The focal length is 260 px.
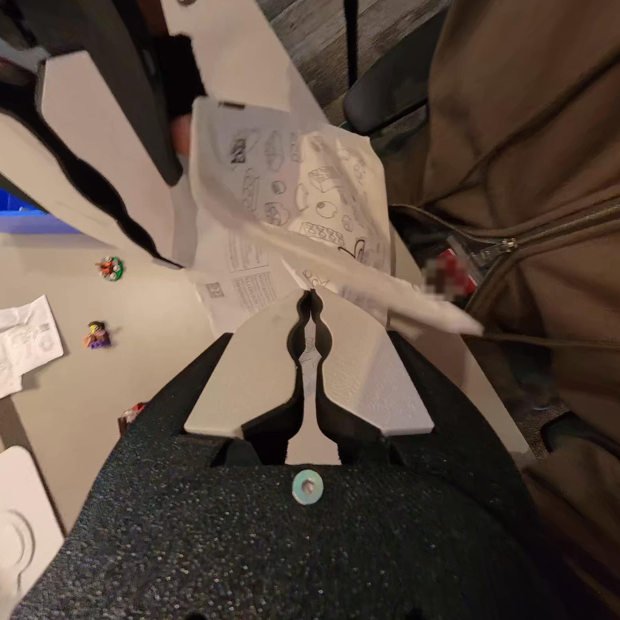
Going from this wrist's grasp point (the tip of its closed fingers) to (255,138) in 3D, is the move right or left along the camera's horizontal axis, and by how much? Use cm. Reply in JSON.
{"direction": "left", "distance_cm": 2.9}

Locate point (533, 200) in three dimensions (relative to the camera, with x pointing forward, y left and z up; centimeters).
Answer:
(16.0, -13.8, 6.8)

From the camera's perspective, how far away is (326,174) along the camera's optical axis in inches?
6.95

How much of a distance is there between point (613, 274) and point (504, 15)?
148 millimetres

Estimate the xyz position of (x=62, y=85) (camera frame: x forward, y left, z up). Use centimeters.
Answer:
(7.9, 7.6, 6.8)

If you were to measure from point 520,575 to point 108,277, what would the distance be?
1.425 ft

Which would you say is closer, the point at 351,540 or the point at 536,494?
the point at 351,540

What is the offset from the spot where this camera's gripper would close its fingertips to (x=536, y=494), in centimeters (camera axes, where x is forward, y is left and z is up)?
(9.0, -20.4, -17.5)

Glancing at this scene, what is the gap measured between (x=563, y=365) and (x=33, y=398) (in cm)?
60.8

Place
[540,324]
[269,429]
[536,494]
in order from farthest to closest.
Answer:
[536,494] > [540,324] > [269,429]

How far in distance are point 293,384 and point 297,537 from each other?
3.6 centimetres

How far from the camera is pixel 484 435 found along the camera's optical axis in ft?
0.205

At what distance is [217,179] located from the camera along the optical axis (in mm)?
123

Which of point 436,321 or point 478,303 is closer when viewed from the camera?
point 436,321

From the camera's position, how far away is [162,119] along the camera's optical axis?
88 millimetres

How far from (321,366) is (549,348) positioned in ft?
1.220

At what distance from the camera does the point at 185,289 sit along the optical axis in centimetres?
32.9

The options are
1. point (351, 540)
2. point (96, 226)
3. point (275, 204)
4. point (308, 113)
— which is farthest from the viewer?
point (308, 113)

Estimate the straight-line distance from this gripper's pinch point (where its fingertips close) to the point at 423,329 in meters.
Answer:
0.183

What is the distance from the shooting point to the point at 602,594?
7.74 inches

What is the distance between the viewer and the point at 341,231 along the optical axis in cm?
17.4

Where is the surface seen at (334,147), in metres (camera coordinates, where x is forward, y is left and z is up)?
(0.195, -0.018, 0.122)

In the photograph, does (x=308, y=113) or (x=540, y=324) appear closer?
(x=540, y=324)

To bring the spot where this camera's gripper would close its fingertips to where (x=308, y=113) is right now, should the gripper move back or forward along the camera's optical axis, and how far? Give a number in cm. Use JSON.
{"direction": "forward", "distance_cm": 16.0}

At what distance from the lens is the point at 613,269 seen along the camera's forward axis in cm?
13.2

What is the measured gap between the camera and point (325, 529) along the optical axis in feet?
0.145

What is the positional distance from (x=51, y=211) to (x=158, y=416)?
0.364ft
